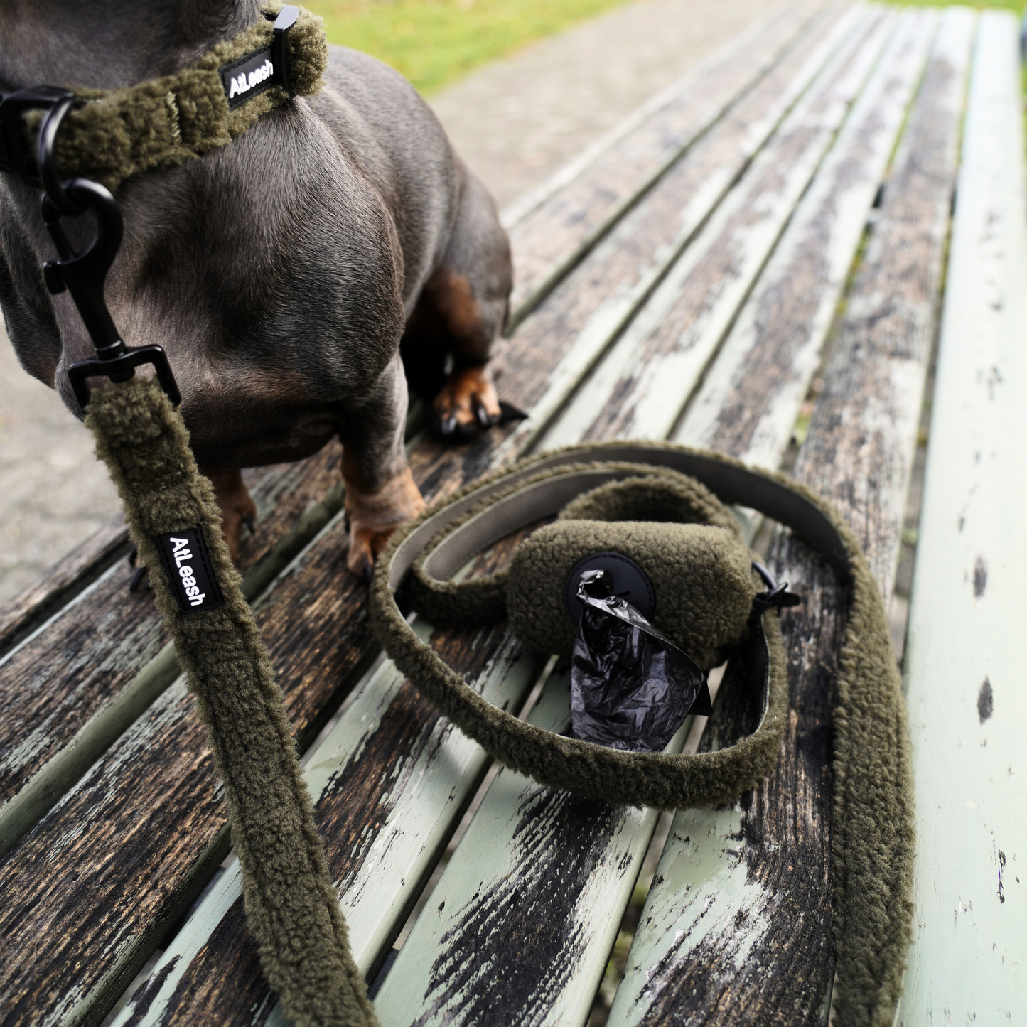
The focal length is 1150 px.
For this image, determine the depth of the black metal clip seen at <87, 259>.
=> 0.293 m
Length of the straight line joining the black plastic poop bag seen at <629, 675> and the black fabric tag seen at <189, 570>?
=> 0.140 m
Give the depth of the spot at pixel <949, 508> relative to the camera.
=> 0.486 m
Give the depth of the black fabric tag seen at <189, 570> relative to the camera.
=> 0.322 m
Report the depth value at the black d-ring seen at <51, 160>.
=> 0.283 m
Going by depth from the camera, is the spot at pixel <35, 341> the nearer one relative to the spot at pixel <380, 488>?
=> yes
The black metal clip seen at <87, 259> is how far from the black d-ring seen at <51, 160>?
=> 0.025 m
